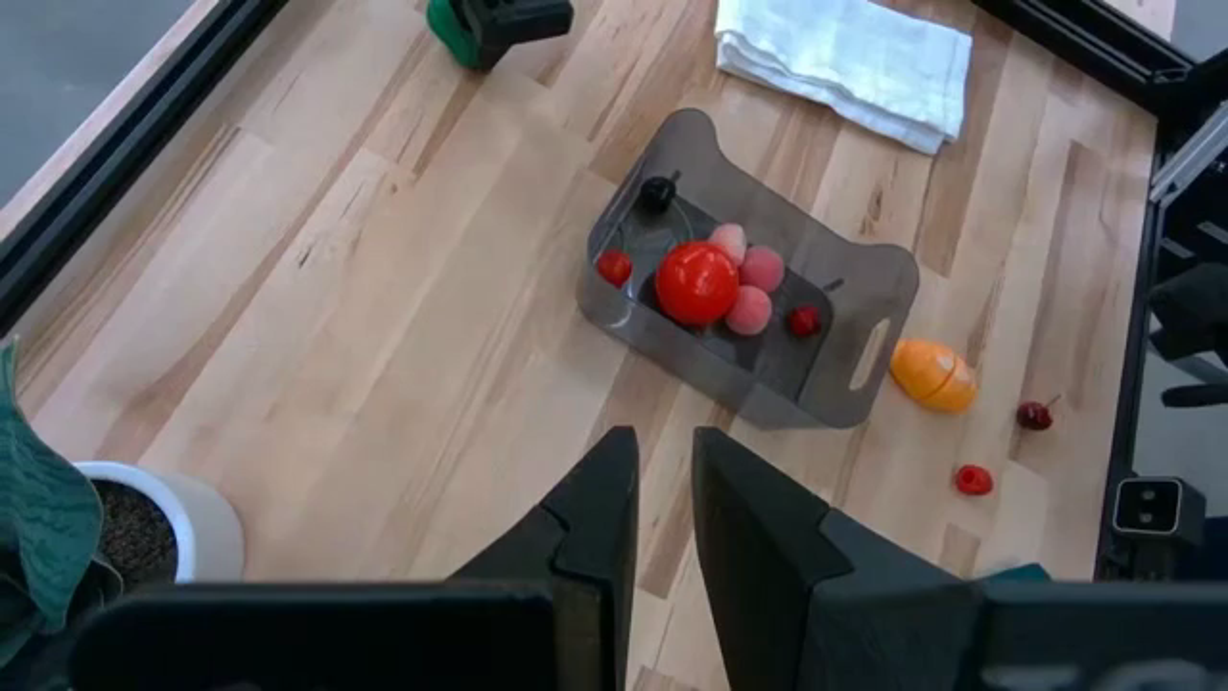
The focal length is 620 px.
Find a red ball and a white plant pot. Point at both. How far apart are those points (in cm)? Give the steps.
Red ball: pixel (697, 271), depth ≈ 40.5 cm
White plant pot: pixel (202, 517), depth ≈ 29.3 cm
Gap in the image plane ≈ 28.2 cm
Depth gap = 40.5 − 29.3 = 11.2 cm
Total distance = √(gap in the image plane² + depth gap²) = √(28.2² + 11.2²) = 30.3 cm
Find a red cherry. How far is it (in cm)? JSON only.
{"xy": [802, 317], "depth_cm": 45.1}
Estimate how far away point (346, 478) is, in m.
0.363
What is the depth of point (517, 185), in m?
0.437
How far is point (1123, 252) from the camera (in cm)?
57.5
